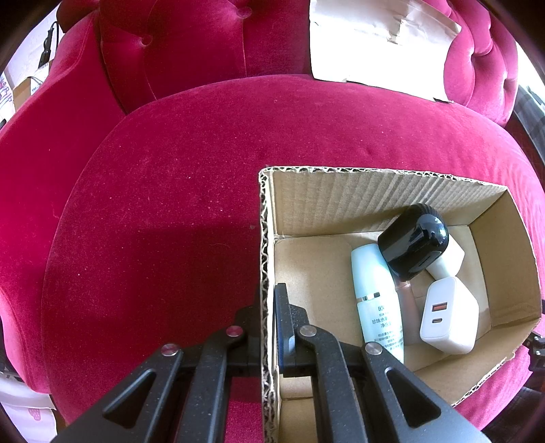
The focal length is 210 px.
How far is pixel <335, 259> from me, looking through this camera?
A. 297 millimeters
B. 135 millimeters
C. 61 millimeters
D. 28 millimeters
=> B
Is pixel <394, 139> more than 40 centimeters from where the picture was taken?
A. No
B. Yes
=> A
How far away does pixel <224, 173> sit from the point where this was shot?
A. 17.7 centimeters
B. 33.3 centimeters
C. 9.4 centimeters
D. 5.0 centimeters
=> A
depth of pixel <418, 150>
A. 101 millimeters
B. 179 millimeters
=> B
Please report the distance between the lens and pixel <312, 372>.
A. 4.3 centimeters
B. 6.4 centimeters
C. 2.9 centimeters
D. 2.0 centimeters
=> B
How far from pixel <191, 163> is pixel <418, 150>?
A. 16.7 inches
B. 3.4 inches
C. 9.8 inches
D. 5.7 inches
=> C
